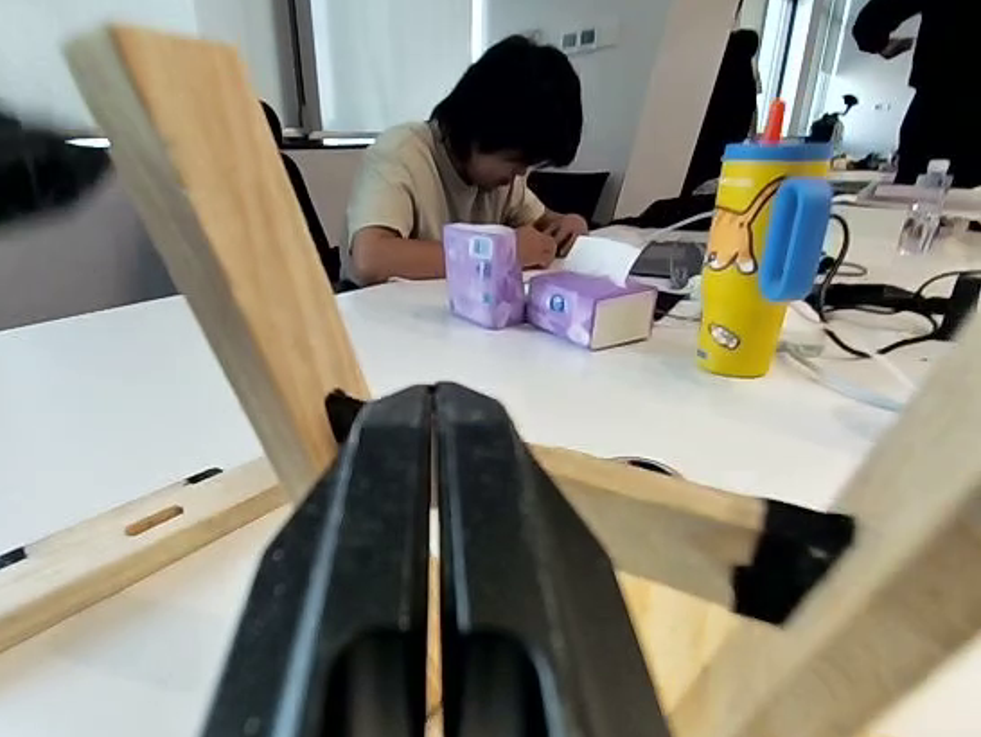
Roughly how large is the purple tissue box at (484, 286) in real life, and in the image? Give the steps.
Real size ≈ 12.2 cm
Endpoints: (481, 225), (487, 325)
Size in pixels = √((487 - 481)² + (325 - 225)²) = 100 px
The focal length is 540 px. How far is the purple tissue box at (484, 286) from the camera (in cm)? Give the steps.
Depth = focal length · real size / size in pixels = 540 · 12.2 / 100 = 65.9 cm
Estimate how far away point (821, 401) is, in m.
0.475
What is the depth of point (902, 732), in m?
0.204
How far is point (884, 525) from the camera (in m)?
0.097
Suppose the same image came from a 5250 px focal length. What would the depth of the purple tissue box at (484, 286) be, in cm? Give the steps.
Depth = focal length · real size / size in pixels = 5250 · 12.2 / 100 = 640.5 cm
